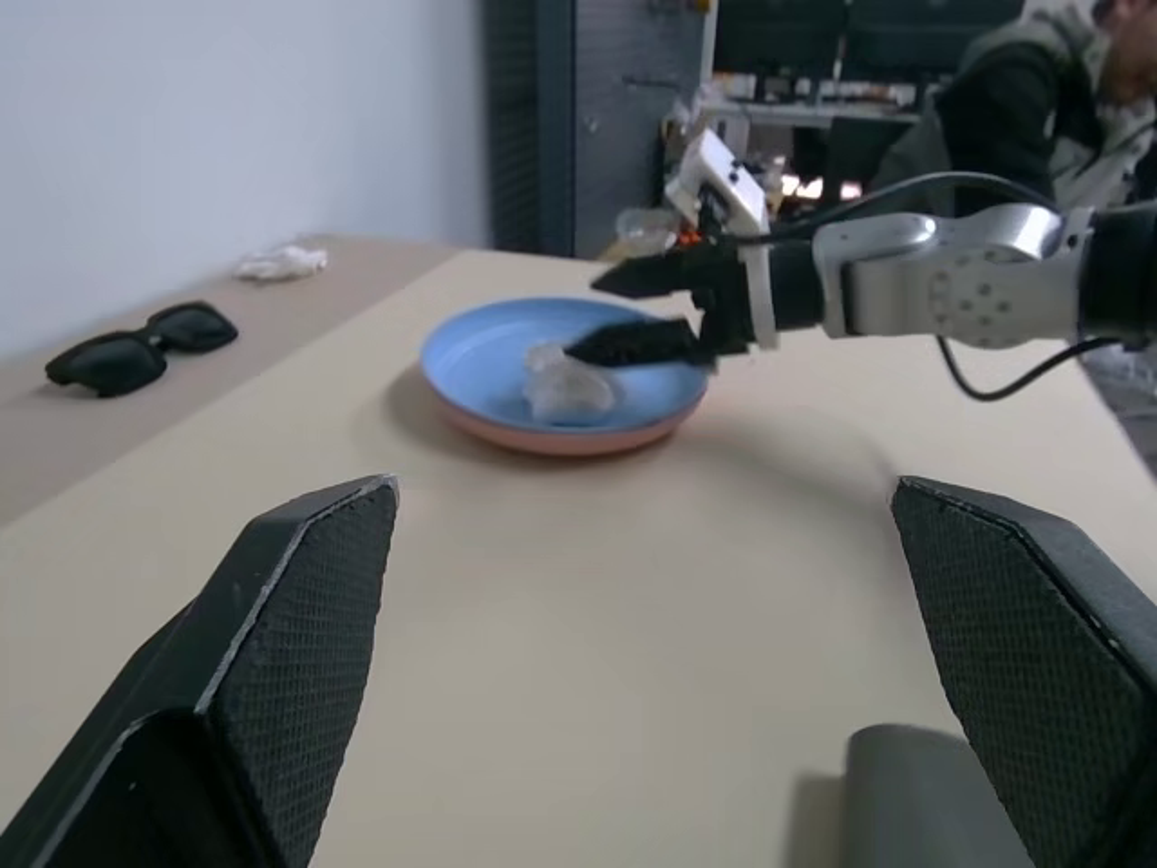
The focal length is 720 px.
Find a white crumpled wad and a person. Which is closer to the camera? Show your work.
White crumpled wad: pixel (564, 380), depth ≈ 42.6 cm
Person: pixel (1038, 73), depth ≈ 103.3 cm
Compare the depths: 42.6 < 103.3
Answer: white crumpled wad
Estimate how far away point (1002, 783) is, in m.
0.07
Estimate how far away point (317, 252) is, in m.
0.73
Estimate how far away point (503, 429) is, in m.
0.40
